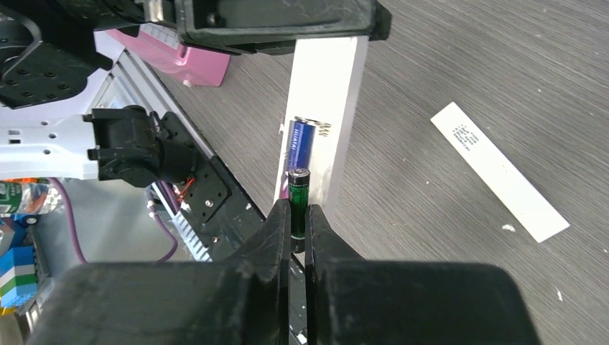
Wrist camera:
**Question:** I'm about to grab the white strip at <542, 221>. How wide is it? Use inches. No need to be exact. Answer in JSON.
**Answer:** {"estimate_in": 1}

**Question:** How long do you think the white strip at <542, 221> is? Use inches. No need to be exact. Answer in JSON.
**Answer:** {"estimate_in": 6}

